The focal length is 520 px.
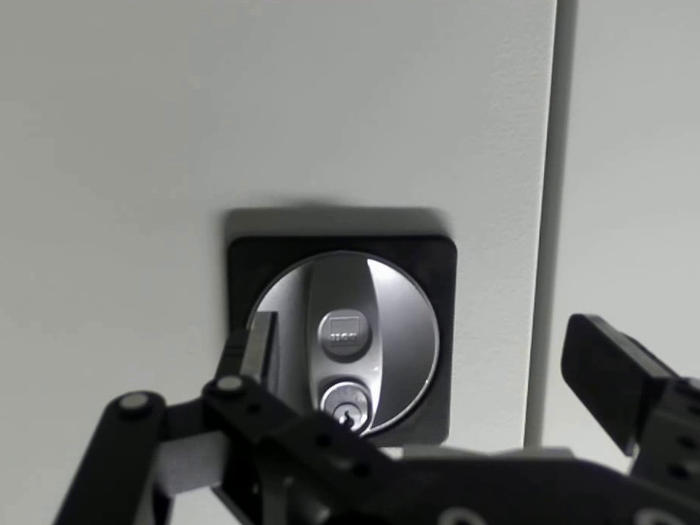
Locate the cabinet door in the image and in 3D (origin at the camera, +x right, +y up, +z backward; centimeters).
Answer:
(63, 183), at (-10.3, 2.9, -18.2)

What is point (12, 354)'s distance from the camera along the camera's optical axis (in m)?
0.192

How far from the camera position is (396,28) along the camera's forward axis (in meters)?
0.185

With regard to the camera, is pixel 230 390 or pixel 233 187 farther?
pixel 233 187

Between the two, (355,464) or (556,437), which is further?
(556,437)

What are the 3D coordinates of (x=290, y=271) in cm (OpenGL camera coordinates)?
(-2.2, -0.3, -19.3)

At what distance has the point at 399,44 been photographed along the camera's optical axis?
18.6 centimetres

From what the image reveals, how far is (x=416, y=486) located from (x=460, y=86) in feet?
0.494

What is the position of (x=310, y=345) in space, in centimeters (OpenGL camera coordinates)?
(-1.5, -3.0, -18.8)

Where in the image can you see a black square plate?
(434, 259)

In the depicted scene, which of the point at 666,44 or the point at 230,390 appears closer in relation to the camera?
the point at 230,390

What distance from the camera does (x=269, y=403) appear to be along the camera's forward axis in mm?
107

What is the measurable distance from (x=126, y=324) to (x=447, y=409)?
129 mm

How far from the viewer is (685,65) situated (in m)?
0.200

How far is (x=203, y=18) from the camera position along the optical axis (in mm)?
177

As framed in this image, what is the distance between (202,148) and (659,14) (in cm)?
17.0

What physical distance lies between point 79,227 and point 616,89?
20.3cm

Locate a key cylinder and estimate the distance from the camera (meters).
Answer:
(348,402), 0.191 meters

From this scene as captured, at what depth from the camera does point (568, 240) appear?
8.14 inches

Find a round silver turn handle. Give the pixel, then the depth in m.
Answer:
(345, 336), 0.189 m

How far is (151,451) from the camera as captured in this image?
9.0cm
